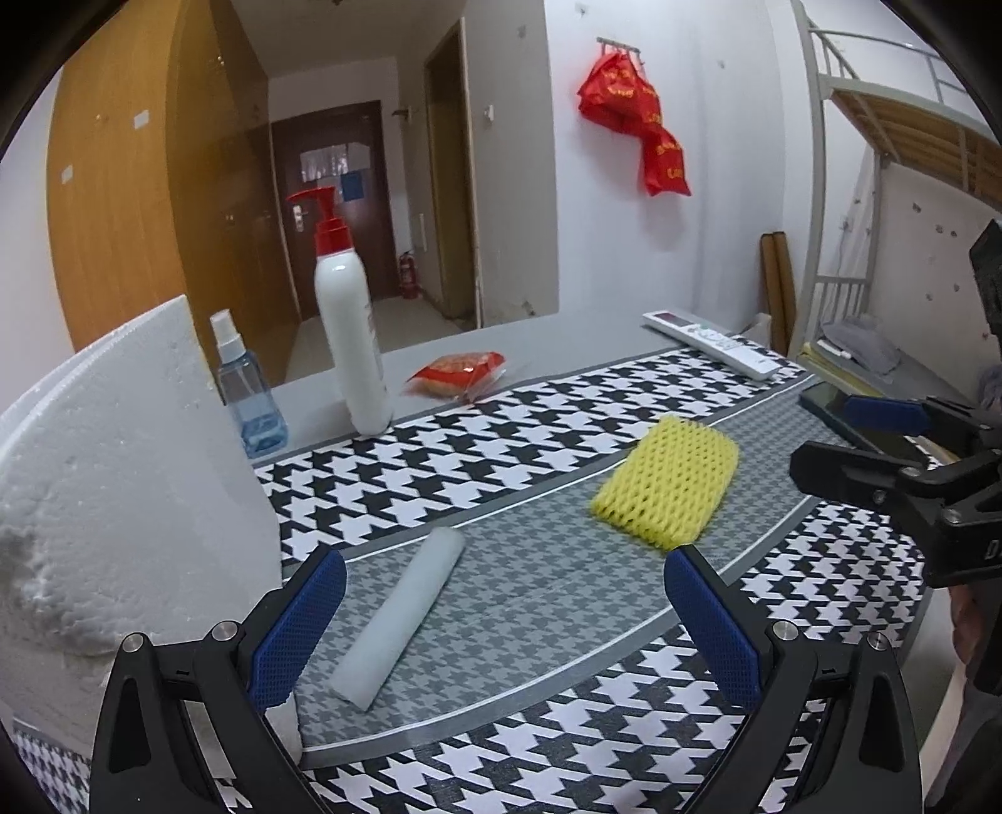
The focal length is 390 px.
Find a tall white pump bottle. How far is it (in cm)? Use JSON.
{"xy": [347, 337], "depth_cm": 25.3}
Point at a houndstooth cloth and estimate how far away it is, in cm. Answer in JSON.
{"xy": [501, 451], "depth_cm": 27.9}
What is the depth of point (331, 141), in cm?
245.9
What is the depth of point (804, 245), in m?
1.516
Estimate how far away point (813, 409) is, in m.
0.287
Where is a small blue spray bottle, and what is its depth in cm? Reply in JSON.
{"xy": [247, 391], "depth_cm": 26.6}
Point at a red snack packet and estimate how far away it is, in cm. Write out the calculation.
Pixel: (456, 372)
Edge pixels: (408, 381), (500, 374)
Size in pixels = √((500 - 408)² + (381 - 374)²) = 92 px
True size ≈ 8.7 cm
Depth = focal length · true size / size in pixels = 390 · 8.7 / 92 = 36.9 cm
